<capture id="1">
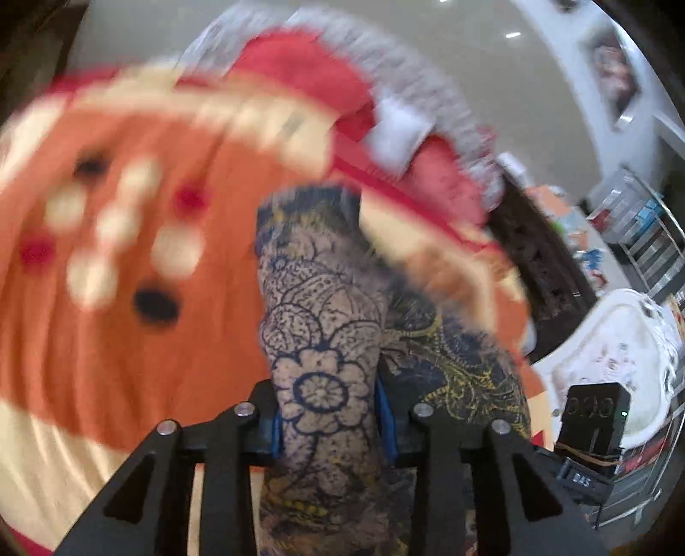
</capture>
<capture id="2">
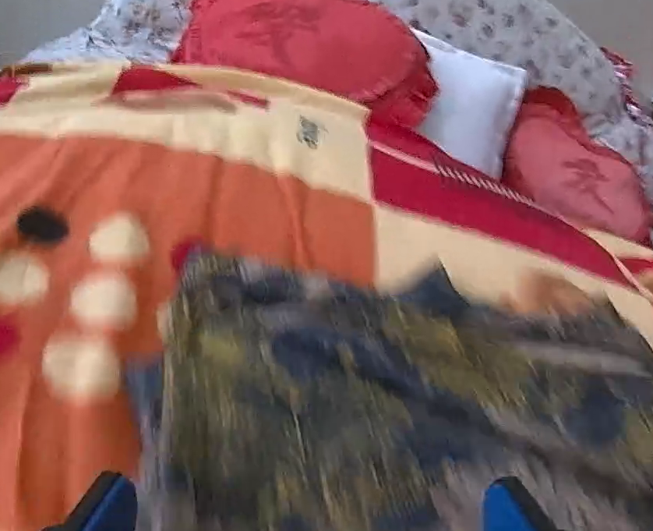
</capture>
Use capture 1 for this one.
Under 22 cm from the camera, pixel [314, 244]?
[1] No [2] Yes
[2]
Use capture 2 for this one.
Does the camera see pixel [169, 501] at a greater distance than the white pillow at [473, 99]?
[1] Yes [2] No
[2]
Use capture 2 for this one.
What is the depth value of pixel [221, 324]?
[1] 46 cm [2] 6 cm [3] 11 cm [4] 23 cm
[4]
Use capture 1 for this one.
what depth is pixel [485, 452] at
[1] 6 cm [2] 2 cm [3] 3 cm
[1]
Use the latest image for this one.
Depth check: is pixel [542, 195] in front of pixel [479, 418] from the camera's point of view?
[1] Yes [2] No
[2]
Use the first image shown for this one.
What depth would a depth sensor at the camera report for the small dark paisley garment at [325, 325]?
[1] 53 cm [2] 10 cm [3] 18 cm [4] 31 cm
[2]
